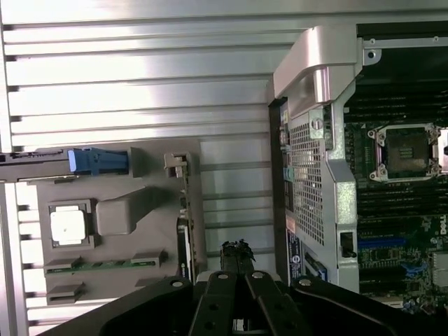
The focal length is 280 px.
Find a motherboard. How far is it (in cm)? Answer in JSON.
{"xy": [395, 124], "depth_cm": 35.8}
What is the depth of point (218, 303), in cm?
8.6
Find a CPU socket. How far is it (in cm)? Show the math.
Position in the image: (407, 150)
Edges: (376, 154), (438, 151)
Apparent size = √((438 - 376)² + (154 - 151)²) = 62 px
Real size ≈ 8.2 cm
Distance = focal length · real size / apparent size = 280 · 8.2 / 62 = 37.0 cm
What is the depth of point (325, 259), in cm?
23.5
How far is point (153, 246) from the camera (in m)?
0.368
